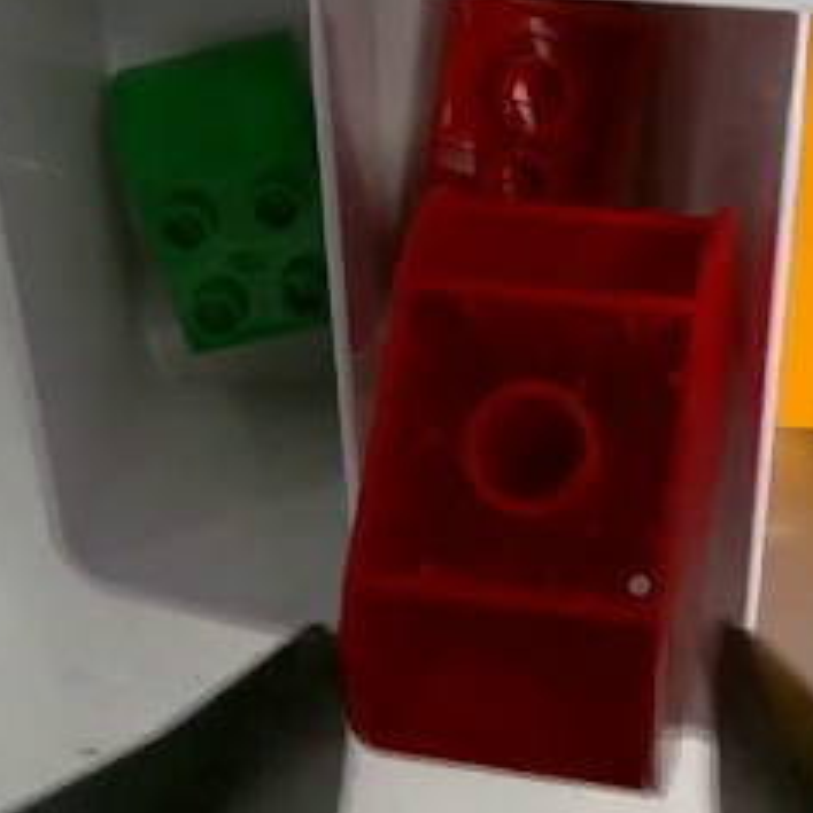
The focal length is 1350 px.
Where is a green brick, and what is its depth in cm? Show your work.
Pixel: (215, 129)
Opposite edges: (197, 54), (260, 340)
Size in pixels = sqrt((260 - 197)^2 + (340 - 54)^2) = 293 px
True size ≈ 5.0 cm
Distance = focal length * true size / size in pixels = 1350 * 5.0 / 293 = 23.0 cm
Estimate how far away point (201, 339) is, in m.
0.239
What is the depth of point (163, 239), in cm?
22.5
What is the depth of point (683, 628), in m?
0.148
